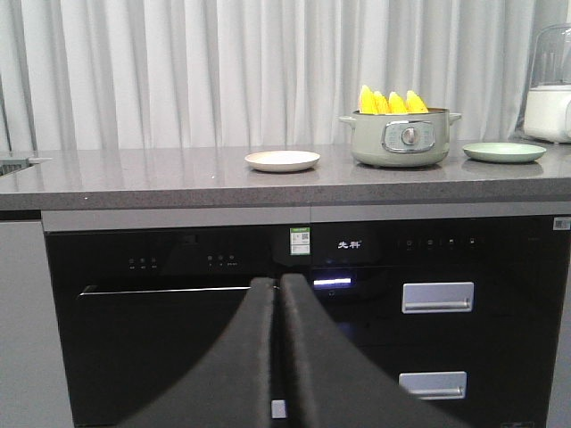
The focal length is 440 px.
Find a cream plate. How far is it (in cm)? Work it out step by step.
Pixel: (268, 164)
Opposite edges: (246, 161), (317, 161)
Size in pixels = 317 − 246 = 71 px
Actual size ≈ 17.3 cm
Depth = focal length × actual size / size in pixels = 440 × 17.3 / 71 = 107.2 cm
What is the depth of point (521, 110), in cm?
154.3
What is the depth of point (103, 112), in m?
1.561
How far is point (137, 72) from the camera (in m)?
1.517
